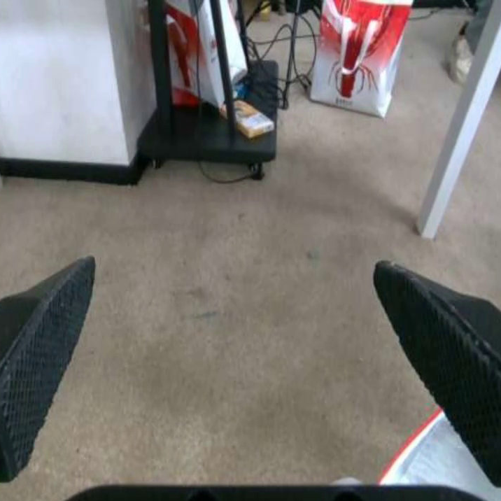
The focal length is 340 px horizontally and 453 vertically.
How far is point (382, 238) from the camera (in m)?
0.820
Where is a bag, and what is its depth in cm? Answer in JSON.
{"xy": [360, 32], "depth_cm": 115.7}
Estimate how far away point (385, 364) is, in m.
0.591
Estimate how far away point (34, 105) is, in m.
0.939
